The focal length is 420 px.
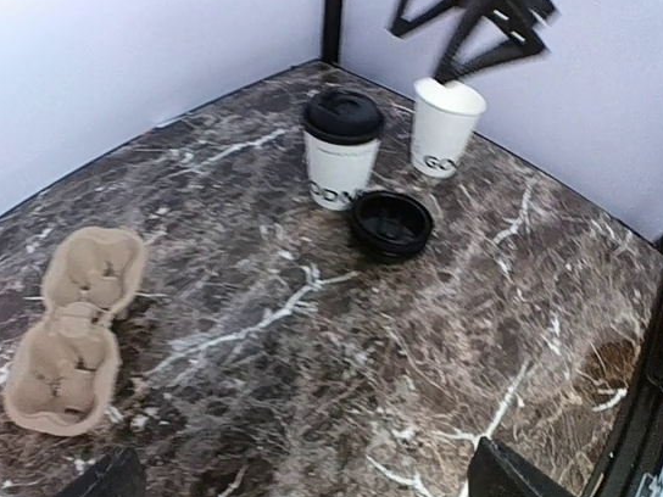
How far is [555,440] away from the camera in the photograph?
318 mm

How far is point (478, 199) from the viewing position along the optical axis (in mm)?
524

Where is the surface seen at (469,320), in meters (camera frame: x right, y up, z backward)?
(0.139, -0.072, -0.400)

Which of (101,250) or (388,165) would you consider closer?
(101,250)

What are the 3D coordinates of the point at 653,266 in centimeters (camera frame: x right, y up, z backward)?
(45.8, -2.4, -47.2)

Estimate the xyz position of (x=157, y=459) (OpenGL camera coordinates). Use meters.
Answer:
(-0.137, -0.171, -0.287)

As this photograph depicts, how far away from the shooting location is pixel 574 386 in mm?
354

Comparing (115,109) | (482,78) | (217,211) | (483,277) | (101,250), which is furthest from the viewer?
(482,78)

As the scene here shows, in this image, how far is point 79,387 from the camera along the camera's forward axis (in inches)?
12.41

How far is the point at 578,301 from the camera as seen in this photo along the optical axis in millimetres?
424

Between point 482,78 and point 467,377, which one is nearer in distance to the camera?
point 467,377

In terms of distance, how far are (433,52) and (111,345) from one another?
0.681 metres

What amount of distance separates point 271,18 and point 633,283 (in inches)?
28.02

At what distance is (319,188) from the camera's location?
469 mm

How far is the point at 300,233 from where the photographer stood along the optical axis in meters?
0.461

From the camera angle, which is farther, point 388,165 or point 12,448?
point 388,165

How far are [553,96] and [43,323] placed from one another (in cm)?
72.9

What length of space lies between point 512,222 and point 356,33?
51.0cm

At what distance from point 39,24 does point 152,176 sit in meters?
0.260

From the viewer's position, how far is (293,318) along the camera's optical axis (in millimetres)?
389

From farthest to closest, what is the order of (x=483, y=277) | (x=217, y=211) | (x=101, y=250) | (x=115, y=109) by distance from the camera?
(x=115, y=109) → (x=217, y=211) → (x=483, y=277) → (x=101, y=250)

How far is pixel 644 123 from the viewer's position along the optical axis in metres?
0.483

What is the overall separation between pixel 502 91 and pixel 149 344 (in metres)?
0.634
